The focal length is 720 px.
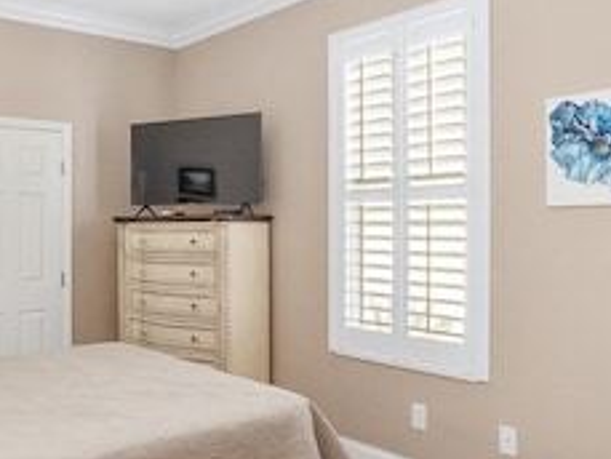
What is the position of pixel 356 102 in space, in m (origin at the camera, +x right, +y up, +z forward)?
(0.25, 0.69, 3.97)

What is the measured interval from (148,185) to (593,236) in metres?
2.76

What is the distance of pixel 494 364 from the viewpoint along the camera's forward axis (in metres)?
3.41

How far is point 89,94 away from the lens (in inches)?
188

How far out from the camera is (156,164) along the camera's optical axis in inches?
184

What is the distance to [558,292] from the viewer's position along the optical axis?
3.18 m

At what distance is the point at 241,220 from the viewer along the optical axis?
4.30m

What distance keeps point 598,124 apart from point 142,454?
7.15ft

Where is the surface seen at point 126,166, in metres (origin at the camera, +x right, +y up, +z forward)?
(-1.30, 0.45, 5.01)

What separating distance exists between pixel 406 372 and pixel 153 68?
2.86 metres

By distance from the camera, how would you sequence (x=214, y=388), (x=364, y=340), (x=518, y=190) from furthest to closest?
(x=364, y=340), (x=518, y=190), (x=214, y=388)

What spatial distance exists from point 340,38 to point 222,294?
161cm

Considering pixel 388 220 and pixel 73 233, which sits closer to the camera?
pixel 388 220

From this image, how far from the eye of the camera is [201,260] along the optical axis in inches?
168

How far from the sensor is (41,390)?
268cm

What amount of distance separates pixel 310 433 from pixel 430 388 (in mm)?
1170

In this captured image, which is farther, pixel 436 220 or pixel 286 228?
pixel 286 228

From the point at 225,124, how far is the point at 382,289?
4.72ft

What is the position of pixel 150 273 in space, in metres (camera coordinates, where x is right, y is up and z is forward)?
(-1.01, -0.28, 4.47)

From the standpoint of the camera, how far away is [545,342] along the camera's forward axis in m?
3.23

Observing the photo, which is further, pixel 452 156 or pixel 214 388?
pixel 452 156

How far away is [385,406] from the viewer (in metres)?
3.88

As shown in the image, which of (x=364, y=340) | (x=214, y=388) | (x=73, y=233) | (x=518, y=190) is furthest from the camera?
(x=73, y=233)
